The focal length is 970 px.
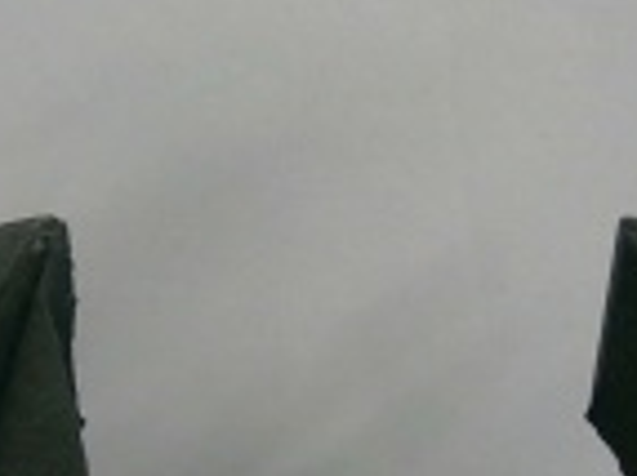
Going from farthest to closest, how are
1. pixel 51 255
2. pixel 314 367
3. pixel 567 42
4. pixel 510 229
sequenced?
pixel 567 42 > pixel 510 229 > pixel 314 367 > pixel 51 255

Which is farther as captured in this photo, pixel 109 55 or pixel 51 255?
pixel 109 55

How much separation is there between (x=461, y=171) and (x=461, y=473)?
55 millimetres

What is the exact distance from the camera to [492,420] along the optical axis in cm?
15.5

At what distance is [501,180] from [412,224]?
0.020 m

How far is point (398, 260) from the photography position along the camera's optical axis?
164 mm

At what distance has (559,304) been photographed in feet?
0.550

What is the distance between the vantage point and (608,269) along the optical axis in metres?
0.173

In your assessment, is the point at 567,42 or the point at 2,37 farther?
the point at 567,42

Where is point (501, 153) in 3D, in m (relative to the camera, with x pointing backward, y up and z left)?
(-0.179, 0.015, -0.033)

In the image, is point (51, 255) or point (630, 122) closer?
point (51, 255)

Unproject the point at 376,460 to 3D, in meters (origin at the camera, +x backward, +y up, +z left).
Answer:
(-0.147, -0.035, -0.009)

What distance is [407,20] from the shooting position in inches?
7.41

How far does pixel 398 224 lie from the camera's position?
167mm

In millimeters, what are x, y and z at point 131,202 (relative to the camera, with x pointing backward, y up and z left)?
(-157, 6, 30)

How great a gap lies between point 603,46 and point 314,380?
94 mm

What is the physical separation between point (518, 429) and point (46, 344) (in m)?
0.087

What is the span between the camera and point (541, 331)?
0.539 feet

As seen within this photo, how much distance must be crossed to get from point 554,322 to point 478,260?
17mm

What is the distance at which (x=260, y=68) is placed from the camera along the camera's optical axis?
6.90 inches

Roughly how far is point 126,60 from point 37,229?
0.072 metres

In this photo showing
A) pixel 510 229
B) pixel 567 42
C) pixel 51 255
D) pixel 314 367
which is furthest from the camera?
pixel 567 42

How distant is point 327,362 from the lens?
0.153 meters
